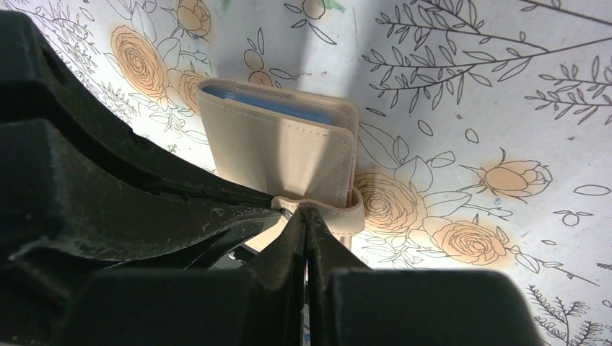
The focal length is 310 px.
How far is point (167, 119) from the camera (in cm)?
18.7
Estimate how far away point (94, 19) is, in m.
0.163
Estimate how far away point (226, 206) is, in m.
0.117
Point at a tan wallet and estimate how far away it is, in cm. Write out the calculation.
Pixel: (283, 154)
Endpoints: (197, 96), (353, 177)
Span in pixels = sqrt((353 - 197)^2 + (177 - 96)^2) = 176 px
Physical span ≈ 7.8 cm
Depth = focal length * physical span / span in pixels = 310 * 7.8 / 176 = 13.7 cm
